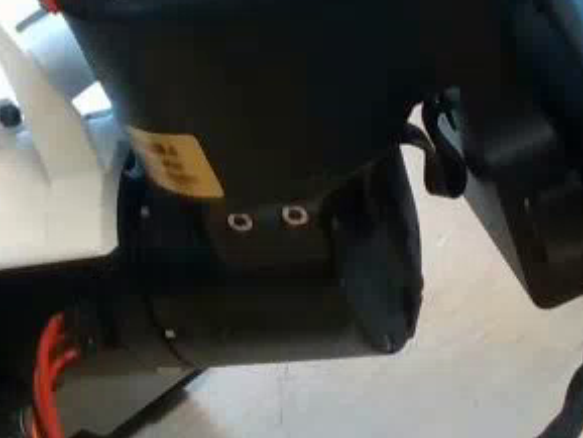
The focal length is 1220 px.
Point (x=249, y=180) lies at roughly 0.223 m from the camera.
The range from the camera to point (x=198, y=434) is 0.472 m.
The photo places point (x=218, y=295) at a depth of 0.254 m.
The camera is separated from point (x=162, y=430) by 0.472 m.
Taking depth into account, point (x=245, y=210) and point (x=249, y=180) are 0.012 m apart.
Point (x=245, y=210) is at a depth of 0.233 m.
